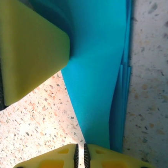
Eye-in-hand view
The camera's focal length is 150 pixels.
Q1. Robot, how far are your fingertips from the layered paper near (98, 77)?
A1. Roughly 1.9 inches.

